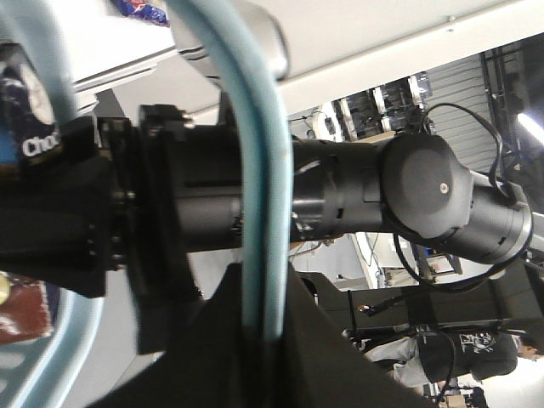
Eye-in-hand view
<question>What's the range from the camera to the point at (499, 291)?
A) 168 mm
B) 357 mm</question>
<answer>B)</answer>
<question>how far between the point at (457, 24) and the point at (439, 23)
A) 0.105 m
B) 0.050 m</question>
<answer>B)</answer>
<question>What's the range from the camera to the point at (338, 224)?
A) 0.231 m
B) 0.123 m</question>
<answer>A)</answer>
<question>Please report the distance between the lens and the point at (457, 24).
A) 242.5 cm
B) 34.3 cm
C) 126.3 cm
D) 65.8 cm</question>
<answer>C)</answer>
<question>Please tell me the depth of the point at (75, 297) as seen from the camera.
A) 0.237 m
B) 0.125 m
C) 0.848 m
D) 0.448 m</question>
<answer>A)</answer>
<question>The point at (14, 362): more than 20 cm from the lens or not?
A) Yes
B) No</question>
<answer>A)</answer>
